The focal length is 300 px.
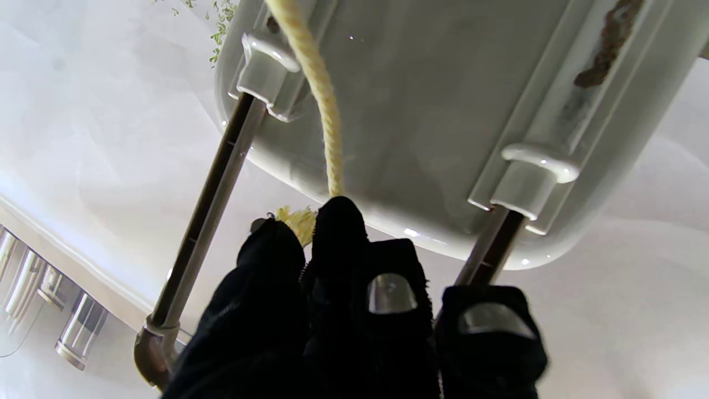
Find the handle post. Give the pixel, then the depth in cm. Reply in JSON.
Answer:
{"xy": [213, 183], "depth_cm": 11.2}

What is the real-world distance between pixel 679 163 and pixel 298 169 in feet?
1.342

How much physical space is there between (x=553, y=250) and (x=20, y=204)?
26.40 inches

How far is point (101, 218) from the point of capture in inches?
16.94

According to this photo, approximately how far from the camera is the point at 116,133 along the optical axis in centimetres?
42.5

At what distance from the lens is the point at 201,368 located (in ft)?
0.228

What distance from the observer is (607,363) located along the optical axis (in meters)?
0.323

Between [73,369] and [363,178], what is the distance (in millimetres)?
578

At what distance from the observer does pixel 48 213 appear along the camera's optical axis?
1.455ft

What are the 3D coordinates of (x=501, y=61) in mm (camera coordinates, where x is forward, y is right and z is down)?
(110, 58, -56)

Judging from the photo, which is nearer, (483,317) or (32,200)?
(483,317)

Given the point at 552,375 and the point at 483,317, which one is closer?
the point at 483,317

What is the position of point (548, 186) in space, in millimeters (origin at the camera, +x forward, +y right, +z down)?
(103, 70, -10)

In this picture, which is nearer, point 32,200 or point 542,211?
point 542,211

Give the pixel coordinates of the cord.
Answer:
[327,105]

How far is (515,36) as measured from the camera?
0.109 metres

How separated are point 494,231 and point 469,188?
0.060ft

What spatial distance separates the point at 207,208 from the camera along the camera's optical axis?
0.114 m

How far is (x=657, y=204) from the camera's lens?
12.21 inches
